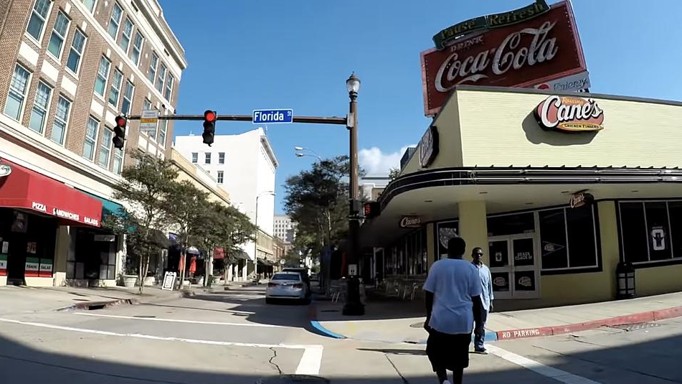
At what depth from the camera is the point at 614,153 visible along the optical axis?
14174mm

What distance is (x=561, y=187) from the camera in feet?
42.2

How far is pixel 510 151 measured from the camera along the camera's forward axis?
13.5 meters

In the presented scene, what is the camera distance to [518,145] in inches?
537

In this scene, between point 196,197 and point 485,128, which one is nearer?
point 485,128

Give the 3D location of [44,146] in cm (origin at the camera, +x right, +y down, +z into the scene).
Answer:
(-1283, -196, 2153)

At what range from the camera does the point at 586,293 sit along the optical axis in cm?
1515

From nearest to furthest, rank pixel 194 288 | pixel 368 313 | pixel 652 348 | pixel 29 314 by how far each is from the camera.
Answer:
pixel 652 348 < pixel 29 314 < pixel 368 313 < pixel 194 288

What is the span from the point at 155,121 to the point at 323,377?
11.0 m

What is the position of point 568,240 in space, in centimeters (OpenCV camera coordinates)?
(725, 153, 1576)

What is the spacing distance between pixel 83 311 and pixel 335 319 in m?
7.65

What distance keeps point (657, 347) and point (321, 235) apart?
31124 millimetres

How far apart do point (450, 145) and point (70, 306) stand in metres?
12.4

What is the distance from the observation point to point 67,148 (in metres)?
23.7

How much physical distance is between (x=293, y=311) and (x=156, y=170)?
990 centimetres

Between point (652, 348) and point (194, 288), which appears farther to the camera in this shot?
point (194, 288)

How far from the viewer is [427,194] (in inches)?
530

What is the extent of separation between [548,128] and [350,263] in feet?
22.5

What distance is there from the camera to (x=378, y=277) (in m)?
42.9

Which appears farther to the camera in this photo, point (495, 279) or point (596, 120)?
point (495, 279)

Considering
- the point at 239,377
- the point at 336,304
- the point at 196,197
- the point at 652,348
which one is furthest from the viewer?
the point at 196,197

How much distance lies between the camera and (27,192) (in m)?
17.2

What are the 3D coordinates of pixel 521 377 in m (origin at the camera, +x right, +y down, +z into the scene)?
(2.46, 2.53, 6.77)
